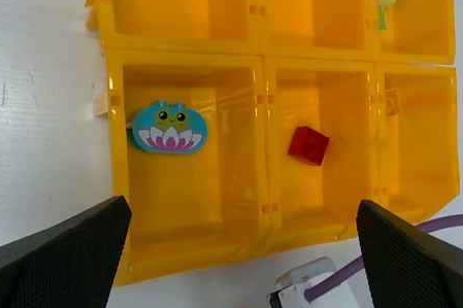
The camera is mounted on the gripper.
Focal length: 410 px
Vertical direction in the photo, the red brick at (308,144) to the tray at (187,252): down.
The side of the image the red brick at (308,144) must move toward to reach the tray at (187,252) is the left.
